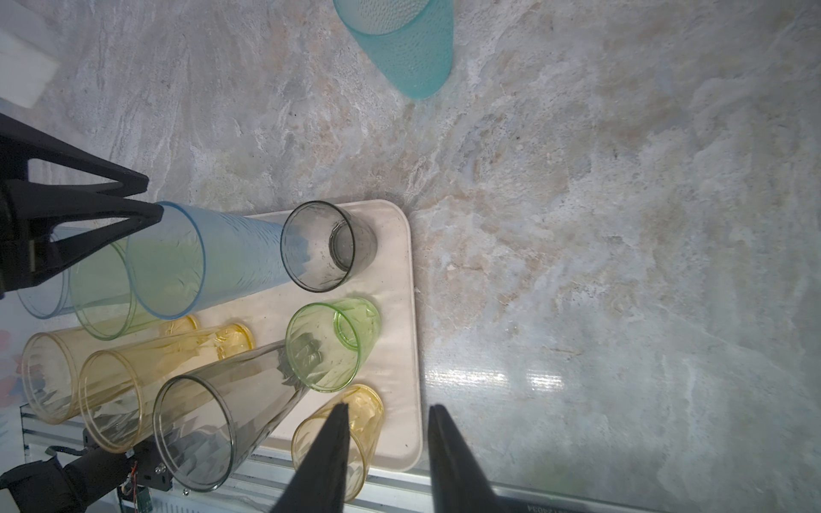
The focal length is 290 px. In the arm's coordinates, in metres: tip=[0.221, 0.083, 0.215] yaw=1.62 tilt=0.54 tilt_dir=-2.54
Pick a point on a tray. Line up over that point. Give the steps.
Tray: at (389, 372)
Where the gripper would land: (456, 308)
Offset right in the picture ≈ -0.072 m
Offset up in the picture ≈ -0.071 m
Picture right, in the arm's axes = (cos(yaw), sin(yaw)) = (cos(1.62), sin(1.62)) = (-0.049, 0.999)
Picture up, in the arm's axes = (-sin(yaw), cos(yaw)) = (-0.999, -0.049)
Move = offset right × picture right + offset up × picture up = -0.072 × (-0.049, 0.999) + (-0.071) × (-0.999, -0.049) = (0.074, -0.068) m
New position = tip + move = (0.221, 0.083) + (0.074, -0.068) = (0.295, 0.015) m
Length of the move = √(0.074² + (-0.068)²) = 0.100 m
Lined up before the move (within 0.02 m)? 0.100 ≥ 0.02, so no
